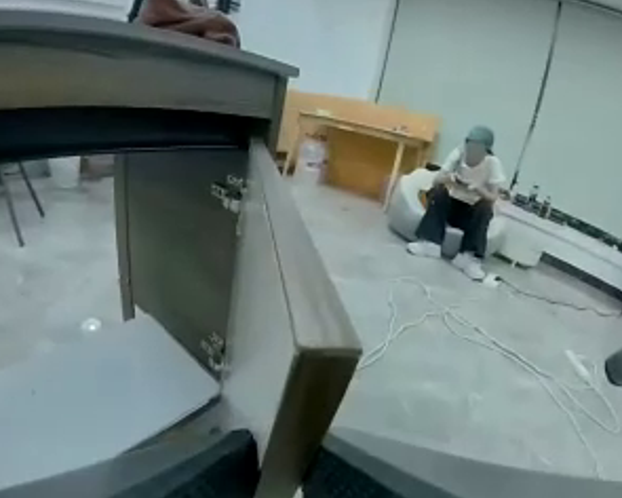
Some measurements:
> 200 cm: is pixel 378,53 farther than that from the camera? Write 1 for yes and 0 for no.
1
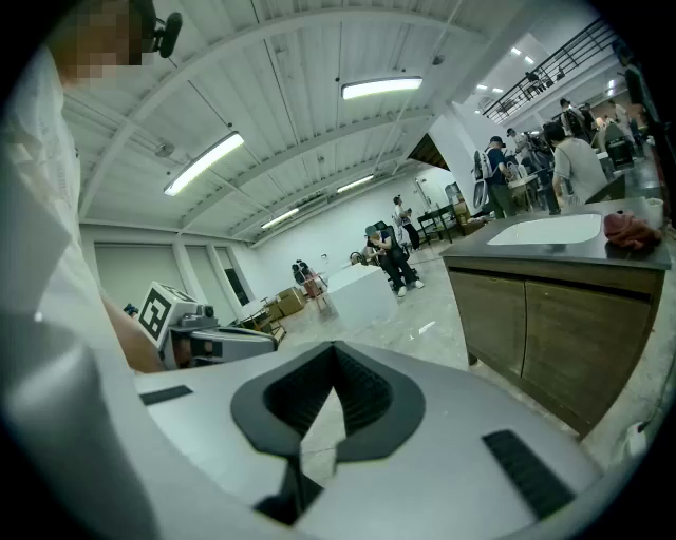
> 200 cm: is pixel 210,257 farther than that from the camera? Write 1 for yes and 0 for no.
1
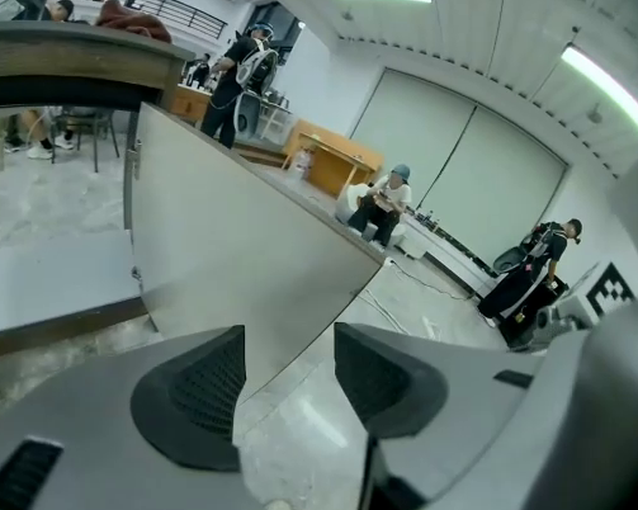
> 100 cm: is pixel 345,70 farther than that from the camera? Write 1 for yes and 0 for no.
1
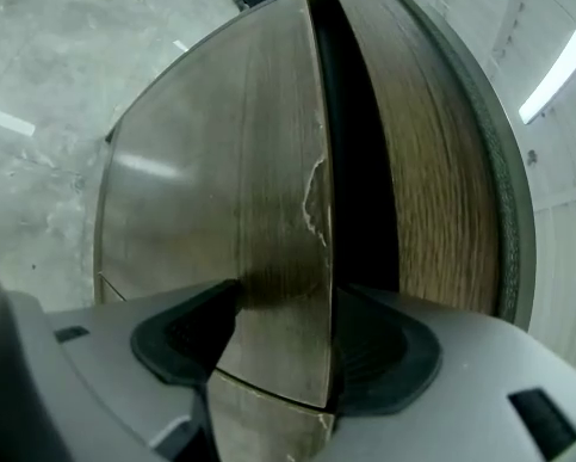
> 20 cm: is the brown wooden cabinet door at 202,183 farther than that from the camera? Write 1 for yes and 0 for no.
0
